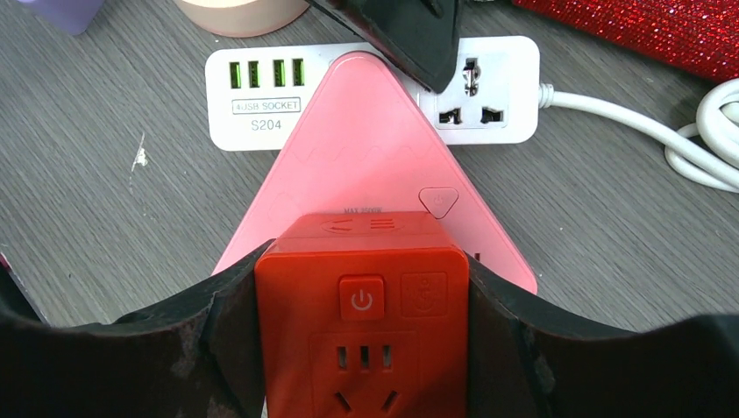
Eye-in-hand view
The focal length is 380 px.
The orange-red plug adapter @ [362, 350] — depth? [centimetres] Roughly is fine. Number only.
11
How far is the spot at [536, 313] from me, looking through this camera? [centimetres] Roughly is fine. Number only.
8
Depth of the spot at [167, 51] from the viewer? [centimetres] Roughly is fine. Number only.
23
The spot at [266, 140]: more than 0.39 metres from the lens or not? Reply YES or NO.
NO
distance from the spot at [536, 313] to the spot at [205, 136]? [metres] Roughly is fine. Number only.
0.20
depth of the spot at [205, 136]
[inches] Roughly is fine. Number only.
9
